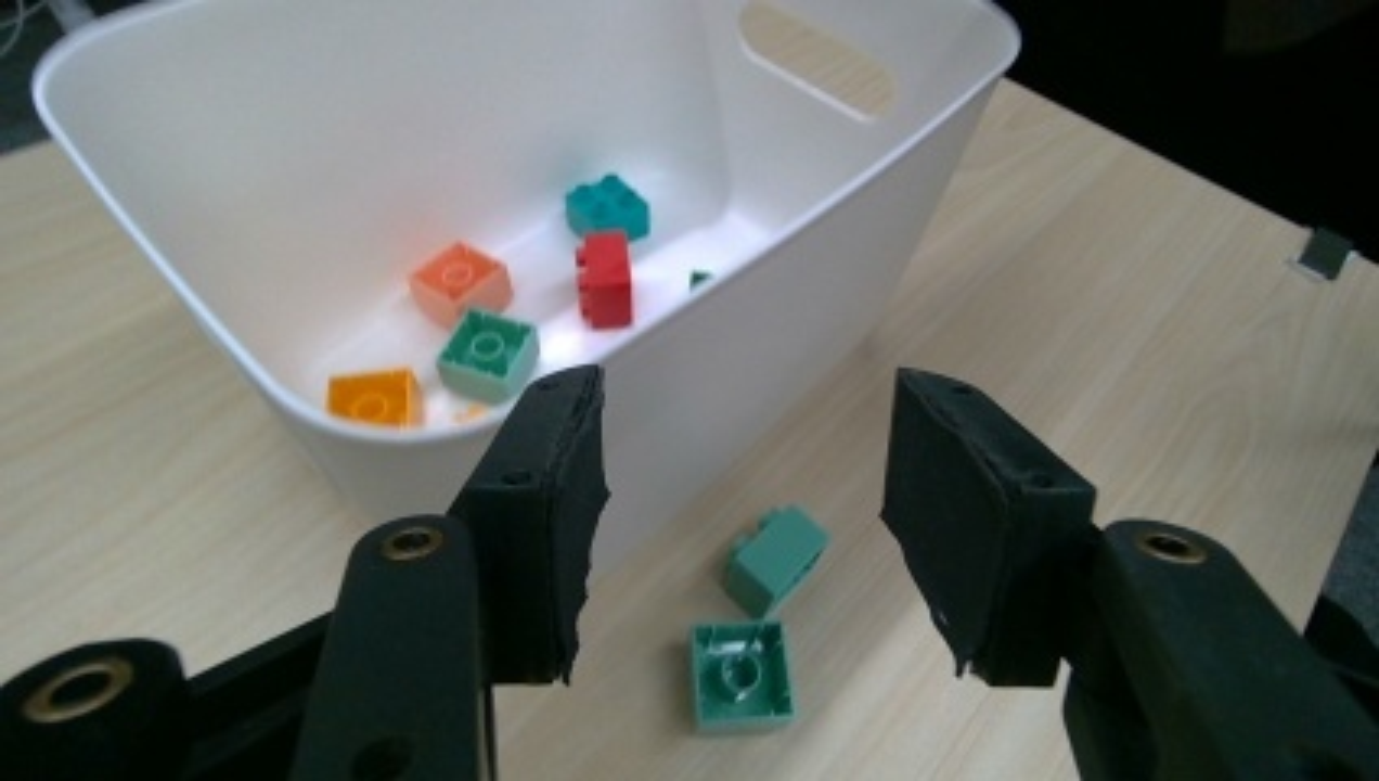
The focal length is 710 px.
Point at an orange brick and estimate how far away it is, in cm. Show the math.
Pixel: (463, 281)
Edge pixels: (413, 297), (506, 268)
Apparent size = √((506 - 413)² + (297 - 268)²) = 97 px
Actual size ≈ 4.3 cm
Depth = focal length × actual size / apparent size = 710 × 4.3 / 97 = 31.5 cm
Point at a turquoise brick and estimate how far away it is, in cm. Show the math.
Pixel: (486, 366)
Edge pixels: (470, 395), (507, 319)
Apparent size = √((507 - 470)² + (395 - 319)²) = 85 px
Actual size ≈ 3.6 cm
Depth = focal length × actual size / apparent size = 710 × 3.6 / 85 = 30.1 cm
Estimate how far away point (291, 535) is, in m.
0.264
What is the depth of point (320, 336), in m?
0.295
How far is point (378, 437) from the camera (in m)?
0.124
